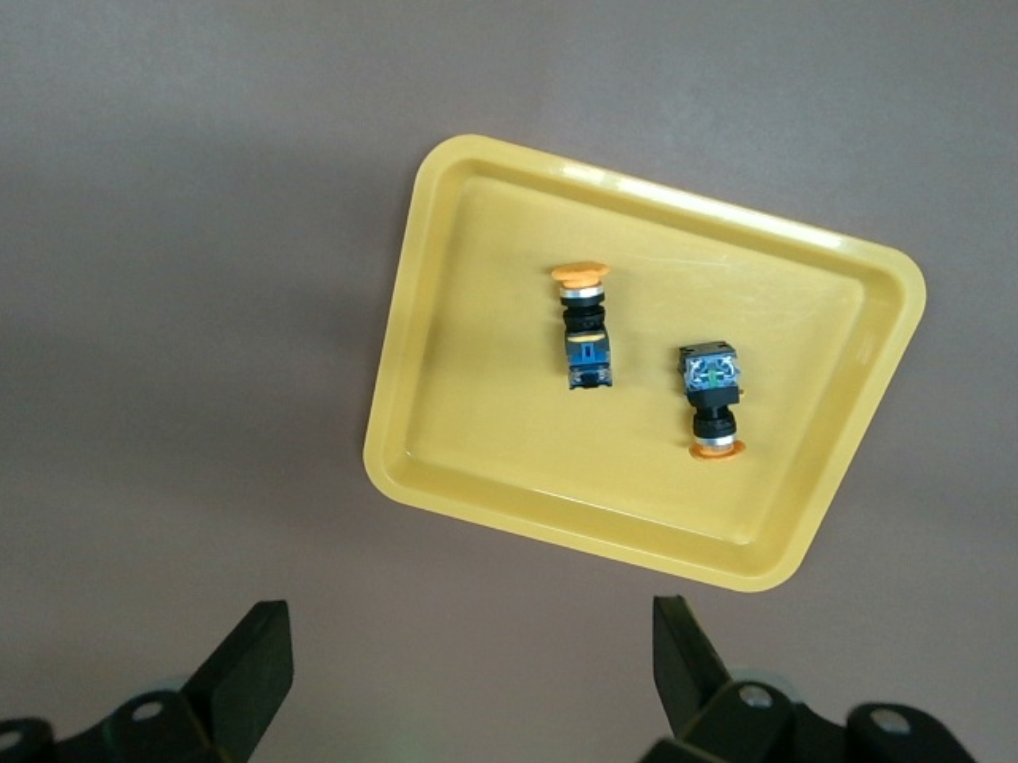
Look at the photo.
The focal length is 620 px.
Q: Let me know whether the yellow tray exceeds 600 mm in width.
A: no
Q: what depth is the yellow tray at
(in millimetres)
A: 470
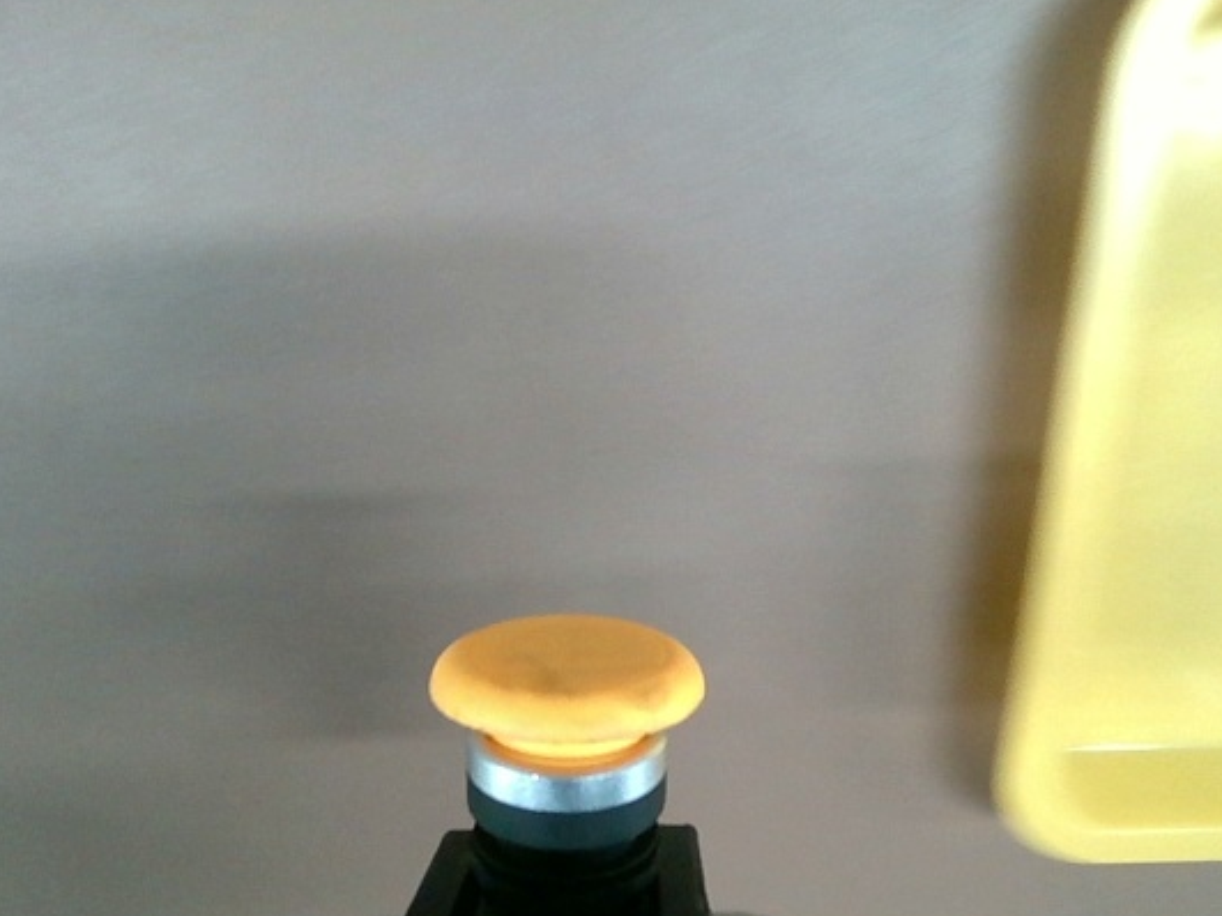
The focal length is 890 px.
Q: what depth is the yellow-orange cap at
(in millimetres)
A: 121
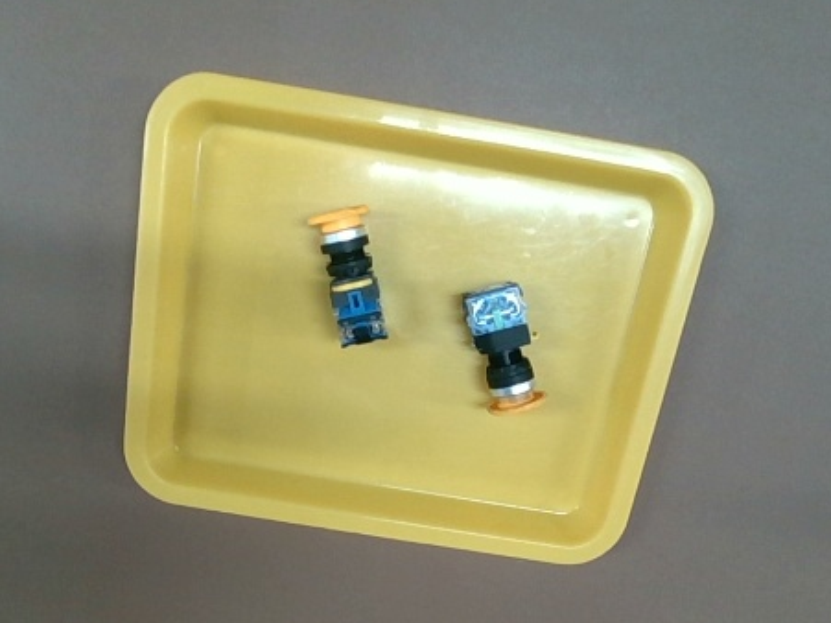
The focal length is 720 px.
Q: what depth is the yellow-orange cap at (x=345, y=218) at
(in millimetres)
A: 413
